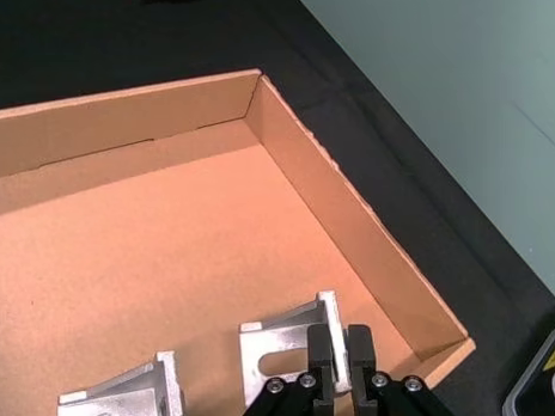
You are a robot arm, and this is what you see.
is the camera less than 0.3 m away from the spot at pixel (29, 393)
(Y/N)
Y
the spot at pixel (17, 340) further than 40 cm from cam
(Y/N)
N
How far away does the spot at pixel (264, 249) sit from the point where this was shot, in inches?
Depth: 10 in.
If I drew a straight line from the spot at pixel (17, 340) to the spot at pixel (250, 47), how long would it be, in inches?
Close to 10 in.
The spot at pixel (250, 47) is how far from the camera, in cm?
Roughly 37 cm from the viewpoint.
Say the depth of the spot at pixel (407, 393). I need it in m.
Approximately 0.13 m.
